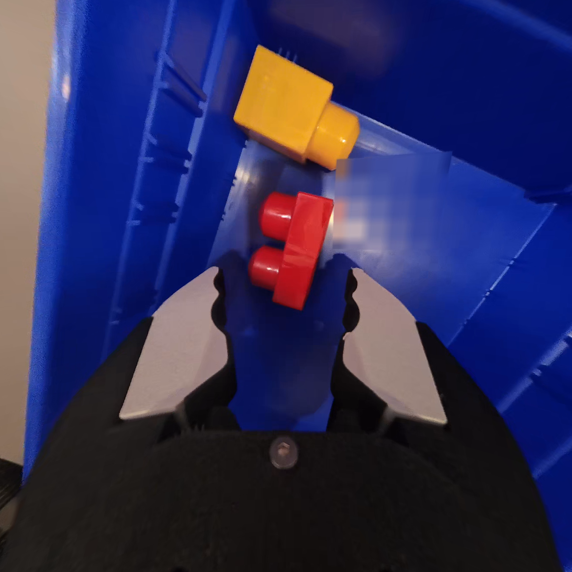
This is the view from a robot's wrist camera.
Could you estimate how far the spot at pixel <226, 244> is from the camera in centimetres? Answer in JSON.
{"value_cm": 16.6}
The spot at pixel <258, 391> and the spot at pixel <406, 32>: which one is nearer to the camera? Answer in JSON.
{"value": "spot at pixel <406, 32>"}
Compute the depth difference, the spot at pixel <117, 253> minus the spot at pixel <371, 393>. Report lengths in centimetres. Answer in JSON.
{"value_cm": 2.8}
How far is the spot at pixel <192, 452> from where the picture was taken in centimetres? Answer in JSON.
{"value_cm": 4.9}
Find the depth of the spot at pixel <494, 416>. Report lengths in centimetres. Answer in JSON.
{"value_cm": 6.0}
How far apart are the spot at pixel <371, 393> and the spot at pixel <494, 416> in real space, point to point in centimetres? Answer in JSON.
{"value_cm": 3.0}
